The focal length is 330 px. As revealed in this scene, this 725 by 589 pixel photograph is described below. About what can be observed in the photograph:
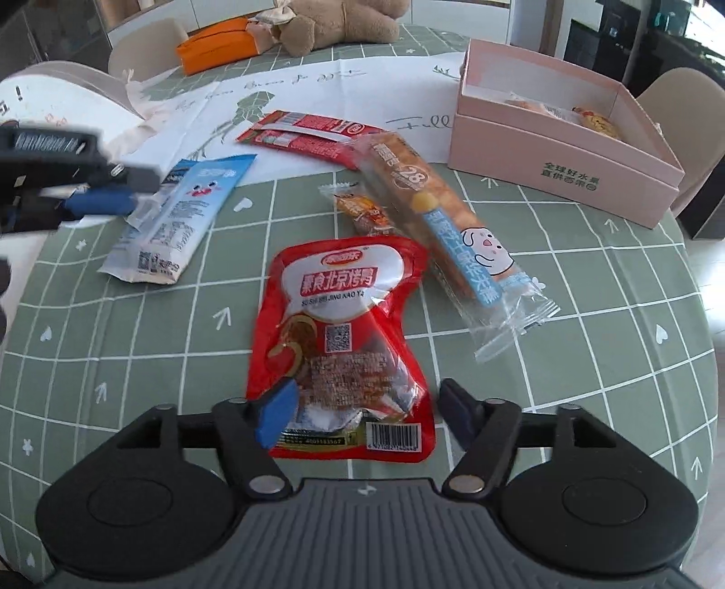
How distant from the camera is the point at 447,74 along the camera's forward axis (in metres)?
0.35

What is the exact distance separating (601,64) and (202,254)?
2294 mm

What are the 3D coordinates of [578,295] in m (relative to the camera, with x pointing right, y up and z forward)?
(0.137, 0.006, 0.186)

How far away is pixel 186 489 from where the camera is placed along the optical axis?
0.05 meters

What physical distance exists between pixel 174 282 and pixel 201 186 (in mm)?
89

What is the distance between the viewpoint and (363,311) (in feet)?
0.39

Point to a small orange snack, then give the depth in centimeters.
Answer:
(362, 210), 20.7 centimeters

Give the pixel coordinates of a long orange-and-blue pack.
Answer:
(434, 212)

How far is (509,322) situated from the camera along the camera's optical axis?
0.514ft

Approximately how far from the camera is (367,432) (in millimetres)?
116

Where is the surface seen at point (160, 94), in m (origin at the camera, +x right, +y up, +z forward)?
(-0.357, 0.368, 0.422)

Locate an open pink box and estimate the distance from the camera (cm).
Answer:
(562, 150), 19.5 cm

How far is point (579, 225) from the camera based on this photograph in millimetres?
215

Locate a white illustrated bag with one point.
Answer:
(54,104)

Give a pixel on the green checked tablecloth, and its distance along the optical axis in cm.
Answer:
(589, 362), 16.3 cm

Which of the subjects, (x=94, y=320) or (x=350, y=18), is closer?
(x=94, y=320)

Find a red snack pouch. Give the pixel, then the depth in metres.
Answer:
(344, 335), 0.119 metres

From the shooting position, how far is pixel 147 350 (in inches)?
7.18

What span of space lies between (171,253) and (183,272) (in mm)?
16

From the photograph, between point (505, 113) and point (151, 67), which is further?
point (151, 67)

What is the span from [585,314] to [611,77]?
89.46 inches

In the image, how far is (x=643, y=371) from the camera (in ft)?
0.51

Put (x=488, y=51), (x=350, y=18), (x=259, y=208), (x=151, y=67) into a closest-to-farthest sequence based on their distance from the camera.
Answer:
1. (x=259, y=208)
2. (x=488, y=51)
3. (x=350, y=18)
4. (x=151, y=67)
